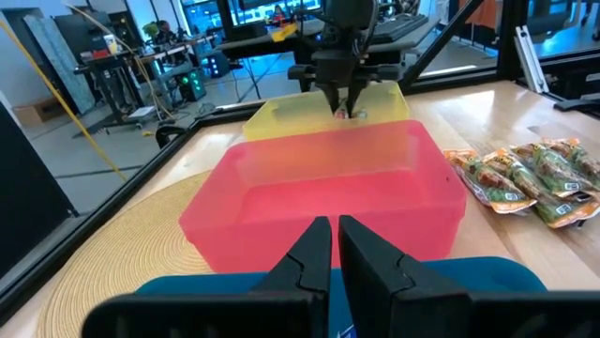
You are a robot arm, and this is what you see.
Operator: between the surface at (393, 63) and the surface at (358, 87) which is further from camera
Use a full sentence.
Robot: Depth comparison of the surface at (393, 63) and the surface at (358, 87): the farther is the surface at (393, 63).
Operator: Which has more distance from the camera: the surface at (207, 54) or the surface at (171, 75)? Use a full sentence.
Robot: Depth comparison of the surface at (171, 75) and the surface at (207, 54): the farther is the surface at (207, 54).
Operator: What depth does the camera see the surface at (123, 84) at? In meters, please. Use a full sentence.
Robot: In camera coordinates, the surface at (123, 84) has a depth of 3.712 meters.
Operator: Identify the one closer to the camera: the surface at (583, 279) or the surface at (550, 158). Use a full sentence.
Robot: Of the surface at (550, 158) and the surface at (583, 279), the one nearer the lens is the surface at (583, 279).
